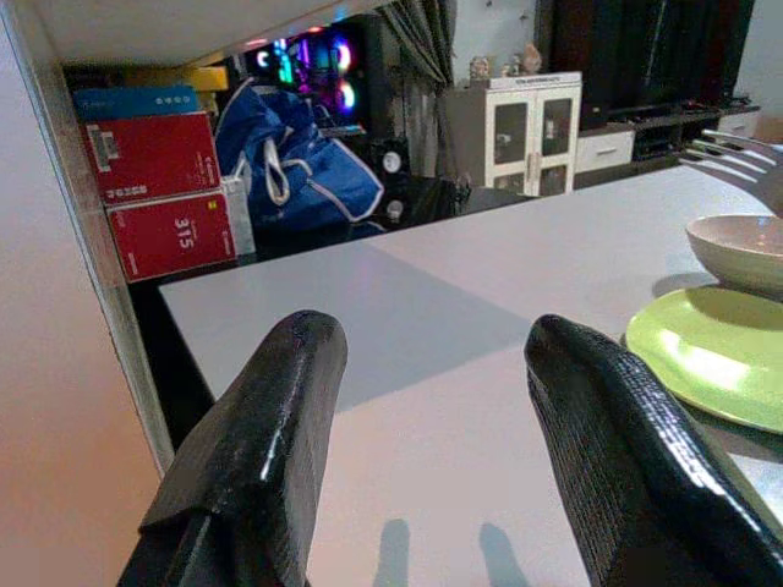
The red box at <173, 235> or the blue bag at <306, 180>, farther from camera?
Probably the blue bag.
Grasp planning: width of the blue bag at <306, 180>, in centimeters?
25.3 cm
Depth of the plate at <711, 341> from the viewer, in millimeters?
Depth: 422 mm.
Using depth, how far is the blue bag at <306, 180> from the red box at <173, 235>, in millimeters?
Looks like 234 mm.
